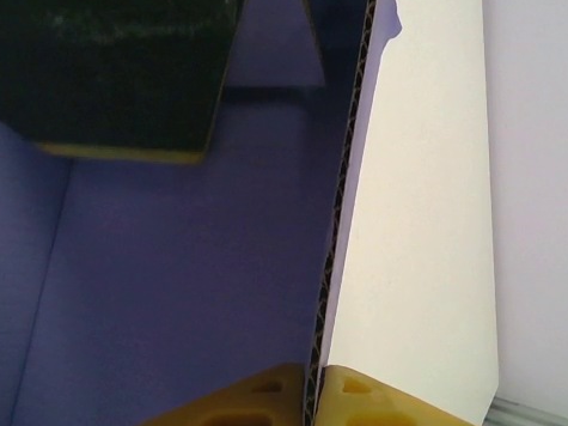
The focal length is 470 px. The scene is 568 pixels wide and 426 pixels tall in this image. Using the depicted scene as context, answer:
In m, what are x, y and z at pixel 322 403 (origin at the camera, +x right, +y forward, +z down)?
(0.006, 0.073, 0.030)

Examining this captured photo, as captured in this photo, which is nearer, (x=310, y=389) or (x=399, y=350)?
(x=310, y=389)

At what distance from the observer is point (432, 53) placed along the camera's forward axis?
1.225ft

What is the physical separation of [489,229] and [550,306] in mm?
128

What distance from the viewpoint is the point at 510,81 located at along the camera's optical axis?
0.476m

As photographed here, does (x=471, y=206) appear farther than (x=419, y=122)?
Yes

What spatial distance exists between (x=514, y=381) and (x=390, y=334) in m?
0.401

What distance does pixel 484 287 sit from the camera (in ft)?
1.805

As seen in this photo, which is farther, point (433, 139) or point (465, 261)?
point (465, 261)

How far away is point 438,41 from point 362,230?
18.5 centimetres

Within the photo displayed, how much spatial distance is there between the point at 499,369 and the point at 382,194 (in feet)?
1.521

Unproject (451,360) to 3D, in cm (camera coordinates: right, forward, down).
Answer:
(17.5, 47.8, 15.5)

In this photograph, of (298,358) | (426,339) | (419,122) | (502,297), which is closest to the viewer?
(298,358)

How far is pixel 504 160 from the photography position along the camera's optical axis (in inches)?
20.30

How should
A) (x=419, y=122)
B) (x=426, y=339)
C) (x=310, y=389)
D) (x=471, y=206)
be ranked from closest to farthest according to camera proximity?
(x=310, y=389)
(x=419, y=122)
(x=426, y=339)
(x=471, y=206)

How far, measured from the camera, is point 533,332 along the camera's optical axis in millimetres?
586

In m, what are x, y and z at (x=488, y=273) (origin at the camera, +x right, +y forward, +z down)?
(0.249, 0.554, 0.074)

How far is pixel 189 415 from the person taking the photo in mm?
72

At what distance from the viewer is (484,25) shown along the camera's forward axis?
0.469 metres

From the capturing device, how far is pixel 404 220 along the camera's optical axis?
0.360 metres

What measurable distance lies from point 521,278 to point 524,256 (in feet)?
0.105

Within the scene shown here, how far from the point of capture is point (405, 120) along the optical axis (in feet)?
1.139

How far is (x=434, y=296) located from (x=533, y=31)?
27.6 cm
